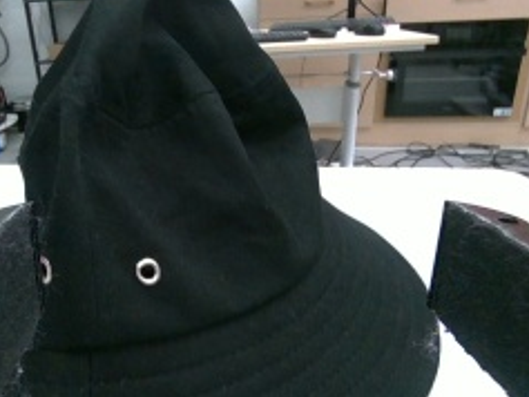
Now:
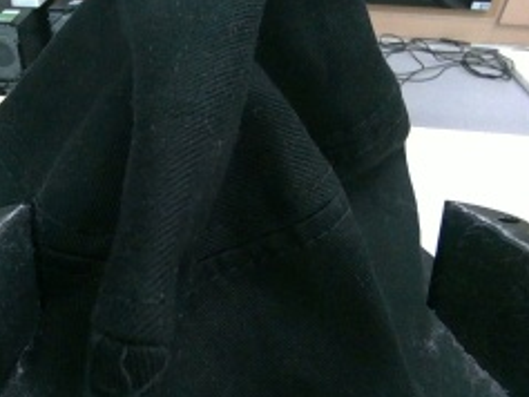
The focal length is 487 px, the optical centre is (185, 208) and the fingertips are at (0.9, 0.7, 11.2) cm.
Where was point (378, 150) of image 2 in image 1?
[257, 91]
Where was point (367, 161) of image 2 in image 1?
[250, 96]
